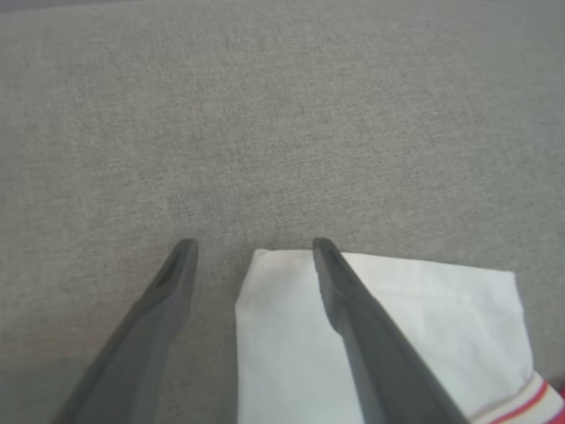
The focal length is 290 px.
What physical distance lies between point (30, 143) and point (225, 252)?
0.262 ft

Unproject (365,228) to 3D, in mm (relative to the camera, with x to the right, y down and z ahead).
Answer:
(36, 8, 129)

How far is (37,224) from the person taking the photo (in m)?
0.090

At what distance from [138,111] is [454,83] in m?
0.166

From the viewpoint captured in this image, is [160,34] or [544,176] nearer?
[160,34]

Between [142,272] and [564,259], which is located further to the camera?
[564,259]

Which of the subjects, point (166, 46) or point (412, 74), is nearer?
point (166, 46)

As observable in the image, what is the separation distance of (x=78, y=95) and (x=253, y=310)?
0.105 m

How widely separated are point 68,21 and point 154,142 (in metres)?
0.065

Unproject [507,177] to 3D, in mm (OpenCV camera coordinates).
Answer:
(123, -19, 165)

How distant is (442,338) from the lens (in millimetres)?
131

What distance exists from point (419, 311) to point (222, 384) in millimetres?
89

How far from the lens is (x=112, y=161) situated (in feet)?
0.337

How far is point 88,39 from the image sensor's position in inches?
4.43

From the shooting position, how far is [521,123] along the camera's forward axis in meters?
0.180

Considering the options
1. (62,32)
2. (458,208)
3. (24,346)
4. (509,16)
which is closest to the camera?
(24,346)

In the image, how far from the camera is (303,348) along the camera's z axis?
0.359ft

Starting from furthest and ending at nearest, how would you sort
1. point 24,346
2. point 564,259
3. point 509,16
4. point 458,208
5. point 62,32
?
point 509,16 > point 564,259 > point 458,208 > point 62,32 > point 24,346

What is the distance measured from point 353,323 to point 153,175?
0.279 ft

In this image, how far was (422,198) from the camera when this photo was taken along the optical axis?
0.467 ft

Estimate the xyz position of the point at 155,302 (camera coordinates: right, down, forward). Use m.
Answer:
(-0.032, 0.023, 0.070)

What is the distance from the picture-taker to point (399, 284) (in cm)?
12.8

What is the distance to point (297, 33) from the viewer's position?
5.66 inches
